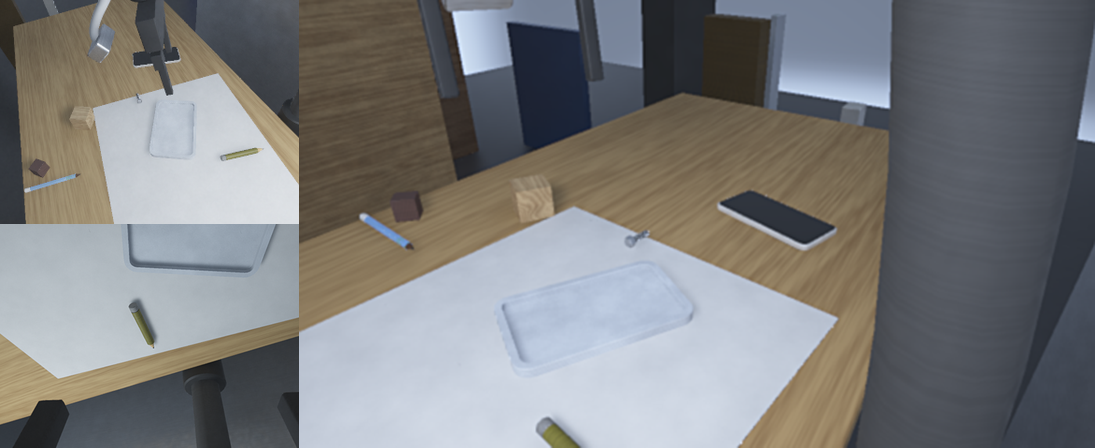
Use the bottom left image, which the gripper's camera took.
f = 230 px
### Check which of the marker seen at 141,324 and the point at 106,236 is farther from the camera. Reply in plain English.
Between the marker seen at 141,324 and the point at 106,236, the greater distance from the camera belongs to the marker seen at 141,324.

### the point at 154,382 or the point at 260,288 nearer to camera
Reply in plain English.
Weighing the point at 154,382 against the point at 260,288 for camera distance, the nearer is the point at 260,288.

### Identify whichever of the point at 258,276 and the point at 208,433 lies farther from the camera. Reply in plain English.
Comparing the point at 208,433 and the point at 258,276, the more distant object is the point at 208,433.

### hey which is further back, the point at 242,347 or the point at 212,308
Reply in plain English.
Looking at the point at 242,347 and the point at 212,308, the one further back is the point at 242,347.

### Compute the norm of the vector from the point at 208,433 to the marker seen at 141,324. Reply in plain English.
The point at 208,433 and the marker seen at 141,324 sit about 21.0 cm from each other.

